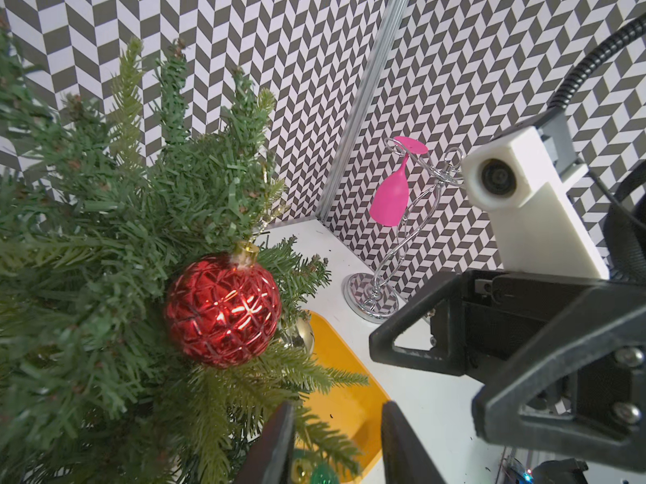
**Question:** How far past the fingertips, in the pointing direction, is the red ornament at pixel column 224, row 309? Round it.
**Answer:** Close to 3 cm.

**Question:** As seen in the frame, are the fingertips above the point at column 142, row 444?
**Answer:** Yes.

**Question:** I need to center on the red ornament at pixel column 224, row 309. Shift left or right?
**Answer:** Pretty sure it's left.

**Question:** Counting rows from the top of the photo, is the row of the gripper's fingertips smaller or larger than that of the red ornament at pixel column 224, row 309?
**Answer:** The row number is larger for the gripper's fingertips.

